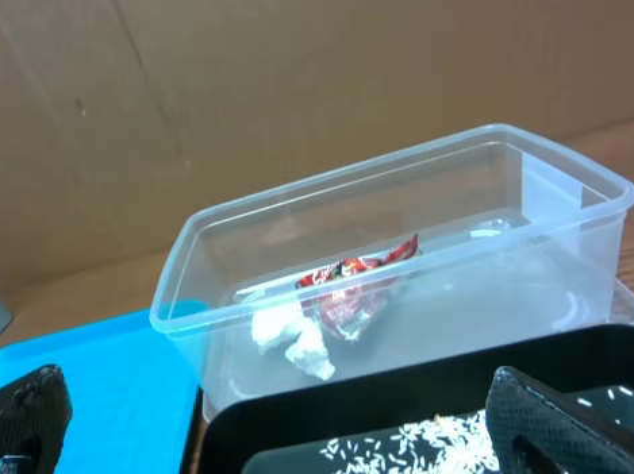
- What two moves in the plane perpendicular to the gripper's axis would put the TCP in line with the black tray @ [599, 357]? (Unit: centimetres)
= 19.1 right and 10.5 down
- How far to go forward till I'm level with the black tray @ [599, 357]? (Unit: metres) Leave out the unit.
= 0.133
